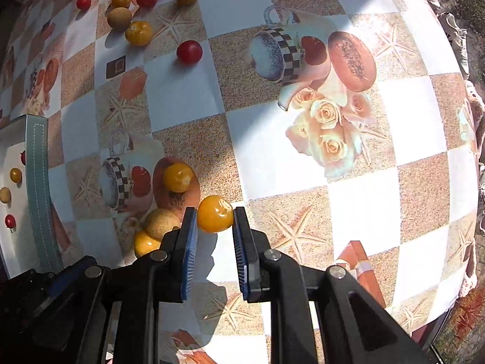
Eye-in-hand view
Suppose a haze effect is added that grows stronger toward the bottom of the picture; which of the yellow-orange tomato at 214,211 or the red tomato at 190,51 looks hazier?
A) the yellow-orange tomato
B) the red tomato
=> A
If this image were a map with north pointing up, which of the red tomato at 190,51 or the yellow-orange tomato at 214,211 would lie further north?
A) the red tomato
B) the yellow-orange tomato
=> A
